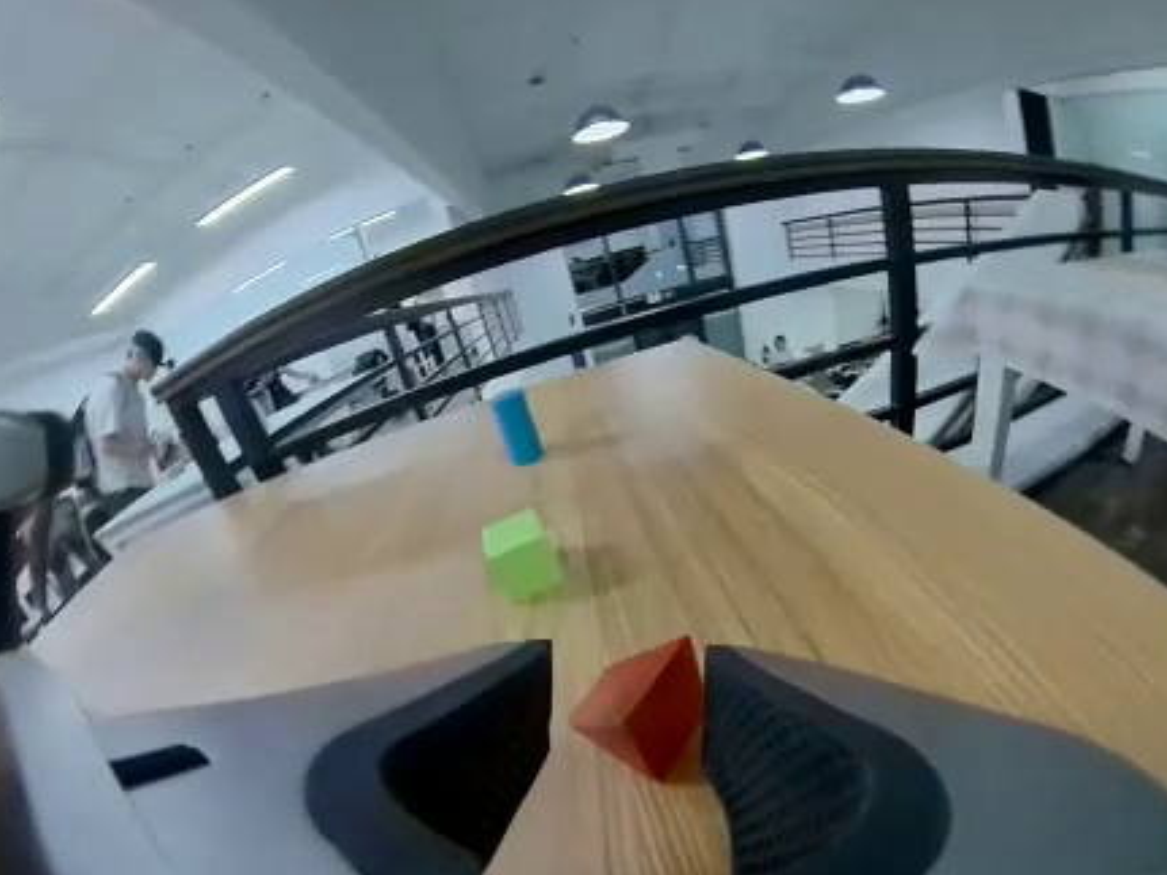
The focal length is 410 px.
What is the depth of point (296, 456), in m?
0.70
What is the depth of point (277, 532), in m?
0.35
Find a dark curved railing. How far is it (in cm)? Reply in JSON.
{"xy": [328, 315], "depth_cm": 59.2}
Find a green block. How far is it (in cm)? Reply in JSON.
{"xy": [521, 559], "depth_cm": 18.3}
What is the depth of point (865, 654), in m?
0.12
